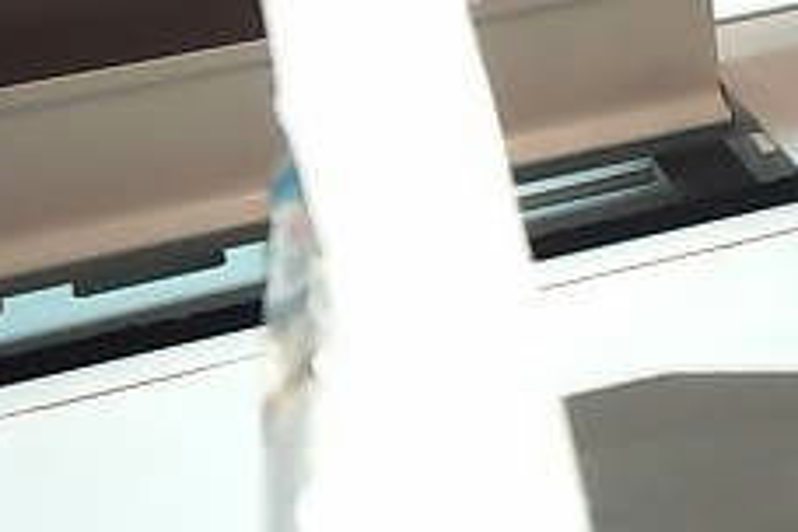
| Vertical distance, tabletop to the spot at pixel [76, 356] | 0.0 in. |
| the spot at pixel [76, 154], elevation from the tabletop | 1.1 in. |
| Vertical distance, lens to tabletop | 12.1 in. |
